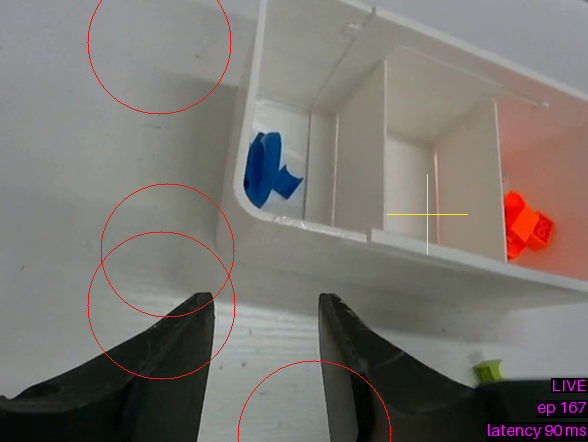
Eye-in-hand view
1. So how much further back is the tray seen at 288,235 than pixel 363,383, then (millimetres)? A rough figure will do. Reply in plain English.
147 millimetres behind.
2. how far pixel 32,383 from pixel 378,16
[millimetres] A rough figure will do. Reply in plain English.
They're about 270 millimetres apart.
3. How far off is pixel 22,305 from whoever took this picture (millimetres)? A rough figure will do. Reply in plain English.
Pixel 22,305 sits about 240 millimetres away.
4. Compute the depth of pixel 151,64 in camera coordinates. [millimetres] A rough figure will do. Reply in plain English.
317 millimetres.
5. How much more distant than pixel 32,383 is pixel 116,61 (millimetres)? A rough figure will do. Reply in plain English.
Just about 78 millimetres.
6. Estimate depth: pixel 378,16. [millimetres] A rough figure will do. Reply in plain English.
It's about 274 millimetres away.
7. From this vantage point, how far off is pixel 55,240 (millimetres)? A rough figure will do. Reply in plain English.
Roughly 257 millimetres from the viewpoint.
